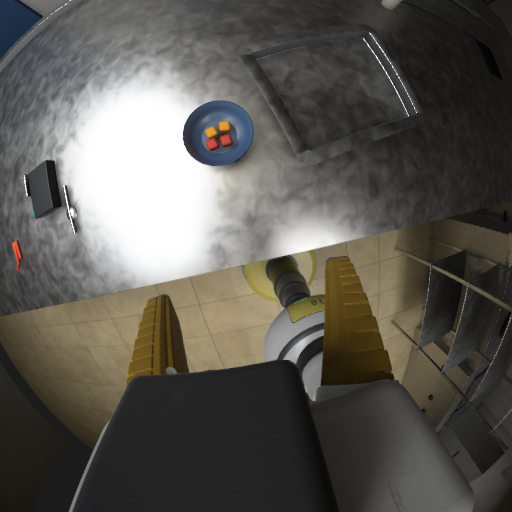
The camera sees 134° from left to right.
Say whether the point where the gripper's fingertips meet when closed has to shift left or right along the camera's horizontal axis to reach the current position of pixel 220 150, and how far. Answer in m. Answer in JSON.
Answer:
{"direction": "left", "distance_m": 0.089}

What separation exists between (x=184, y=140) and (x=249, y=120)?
6.73 inches

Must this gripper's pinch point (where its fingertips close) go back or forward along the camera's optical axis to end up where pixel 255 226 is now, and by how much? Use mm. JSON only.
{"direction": "forward", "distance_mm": 440}

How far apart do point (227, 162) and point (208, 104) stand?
0.556 ft

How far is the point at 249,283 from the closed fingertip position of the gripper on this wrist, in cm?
116.8

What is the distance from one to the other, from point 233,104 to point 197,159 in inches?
6.75

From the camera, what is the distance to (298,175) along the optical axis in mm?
572

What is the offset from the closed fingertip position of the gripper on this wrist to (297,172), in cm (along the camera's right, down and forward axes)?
(12.0, -25.9, 40.3)

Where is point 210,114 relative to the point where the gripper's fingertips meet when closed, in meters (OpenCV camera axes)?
(-0.116, -0.407, 0.329)

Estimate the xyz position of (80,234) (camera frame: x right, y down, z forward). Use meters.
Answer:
(-0.596, -0.073, 0.577)

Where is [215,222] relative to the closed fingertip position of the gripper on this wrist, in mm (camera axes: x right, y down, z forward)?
(-107, -121, 431)

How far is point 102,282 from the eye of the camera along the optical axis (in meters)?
0.629

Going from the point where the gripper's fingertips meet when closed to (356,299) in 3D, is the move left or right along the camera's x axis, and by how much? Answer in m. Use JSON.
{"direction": "right", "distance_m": 0.053}

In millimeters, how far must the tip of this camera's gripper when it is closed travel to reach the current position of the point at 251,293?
1490

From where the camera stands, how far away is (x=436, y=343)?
5.035ft

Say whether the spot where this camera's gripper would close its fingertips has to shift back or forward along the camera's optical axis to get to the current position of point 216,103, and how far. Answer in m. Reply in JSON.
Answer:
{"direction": "forward", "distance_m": 0.295}

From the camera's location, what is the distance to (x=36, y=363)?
6.087ft

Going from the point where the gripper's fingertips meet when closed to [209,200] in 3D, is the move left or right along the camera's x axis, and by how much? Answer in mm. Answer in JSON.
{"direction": "left", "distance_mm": 122}

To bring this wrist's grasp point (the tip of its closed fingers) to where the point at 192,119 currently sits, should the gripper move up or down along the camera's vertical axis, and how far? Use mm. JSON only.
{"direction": "up", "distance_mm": 382}

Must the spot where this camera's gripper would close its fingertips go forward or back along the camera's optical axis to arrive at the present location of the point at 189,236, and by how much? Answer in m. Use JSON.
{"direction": "forward", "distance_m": 0.438}
